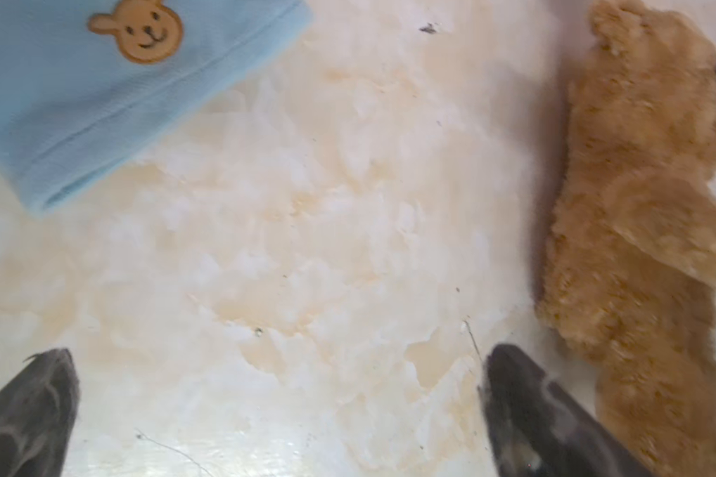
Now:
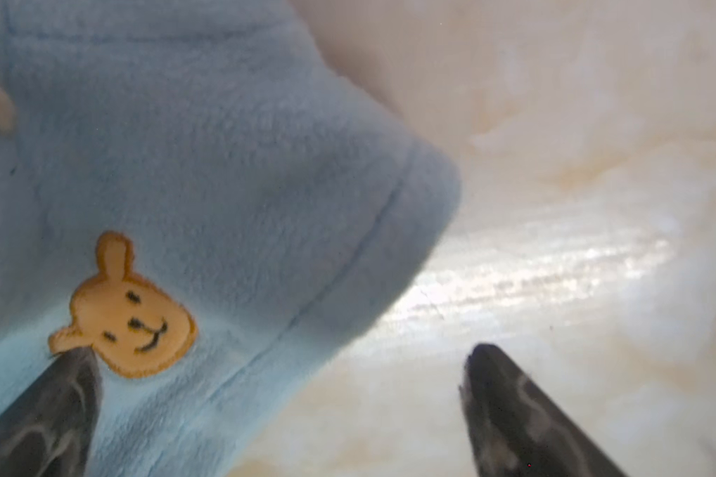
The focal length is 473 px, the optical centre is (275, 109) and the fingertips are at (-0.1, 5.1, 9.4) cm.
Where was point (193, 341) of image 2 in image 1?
[172, 53]
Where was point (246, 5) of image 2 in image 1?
out of view
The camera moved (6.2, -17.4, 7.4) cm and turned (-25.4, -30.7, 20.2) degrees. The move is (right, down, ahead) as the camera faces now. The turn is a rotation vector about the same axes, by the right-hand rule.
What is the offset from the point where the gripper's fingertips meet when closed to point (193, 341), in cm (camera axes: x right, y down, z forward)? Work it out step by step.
Match in image 1: (172, 53)
Lens distortion: small
With the camera's turn undone = (172, 53) rotated by (25.4, 30.7, -20.2) degrees = (376, -193)
Shift in y = -193 - 341 = -534 px
Pixels from centre = -193 - 109 = -302 px
Depth = (focal length · move down - pixels from centre · move ahead) / shift = (473 · (-17.4) - (-302) · 7.4) / (-534) = (-8230.2 - (-2234.8)) / (-534) = -5995.4 / (-534) = 11.2 cm
Right of the camera ≈ -2.0 cm
Down from the camera ≈ 5.2 cm
From the fingertips = (right, down, depth) - fingertips = (-2.0, 5.2, 11.2) - (-0.1, 5.1, 9.4) = (-1.9, 0.1, 1.8) cm
Would closing now pinch that exact spot? no
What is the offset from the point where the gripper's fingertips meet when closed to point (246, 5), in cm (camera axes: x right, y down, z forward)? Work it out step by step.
Match in image 1: out of view, so can't triangulate
Depth by eye ≈ 8.5 cm
Right of the camera = (x - centre x) · depth / focal length = (246 - 275) · 8.5 / 473 = -0.5 cm
Down from the camera = (y - centre y) · depth / focal length = (5 - 109) · 8.5 / 473 = -1.9 cm
From the fingertips = (right, down, depth) - fingertips = (-0.5, -1.9, 8.5) - (-0.1, 5.1, 9.4) = (-0.4, -7.0, -0.9) cm
Would closing now pinch that exact spot? no
